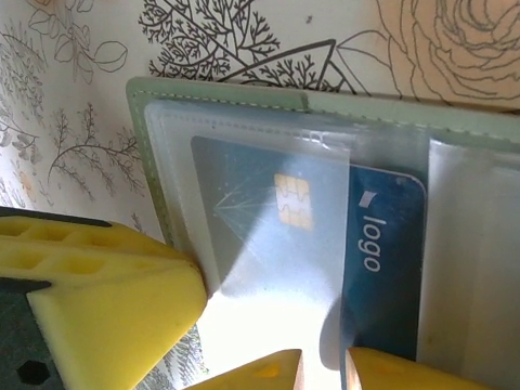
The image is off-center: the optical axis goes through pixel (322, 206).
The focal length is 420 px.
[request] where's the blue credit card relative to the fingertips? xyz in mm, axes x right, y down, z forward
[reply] (11, -30, -17)
